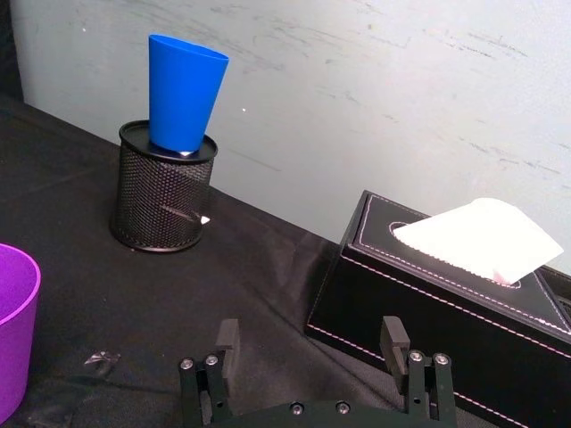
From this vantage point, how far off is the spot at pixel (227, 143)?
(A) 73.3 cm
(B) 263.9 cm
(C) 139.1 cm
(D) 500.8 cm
A

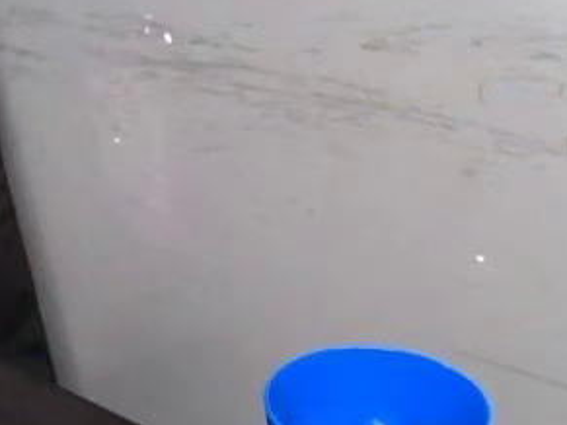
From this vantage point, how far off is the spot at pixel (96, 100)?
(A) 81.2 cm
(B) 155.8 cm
A

